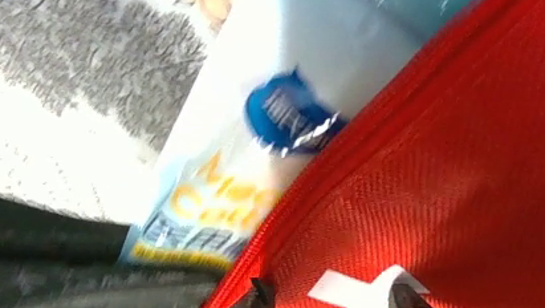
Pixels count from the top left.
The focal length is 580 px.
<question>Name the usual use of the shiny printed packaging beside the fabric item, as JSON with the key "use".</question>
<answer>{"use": "holding and protecting a product"}</answer>
<question>Depth estimate for the surface at column 84, row 51, please.</question>
<answer>roughly 18.4 centimeters</answer>
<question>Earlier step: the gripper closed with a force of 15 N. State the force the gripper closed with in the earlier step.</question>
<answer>The gripper closed with a force of 15 N.</answer>
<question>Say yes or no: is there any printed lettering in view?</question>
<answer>Yes, there is printed lettering in view.</answer>
<question>Looking at this photo, what's the depth of the surface at column 521, row 146?</question>
<answer>roughly 9.9 centimeters</answer>
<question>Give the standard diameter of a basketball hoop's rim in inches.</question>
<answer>18 inches</answer>
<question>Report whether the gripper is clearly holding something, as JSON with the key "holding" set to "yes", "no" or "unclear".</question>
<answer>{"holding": "unclear"}</answer>
<question>Estimate depth: the blue-and-white packet @ column 299, row 125.</question>
<answer>roughly 11.4 centimeters</answer>
<question>So which is further, the surface at column 29, row 117 or the surface at column 466, row 9?</question>
<answer>the surface at column 29, row 117</answer>
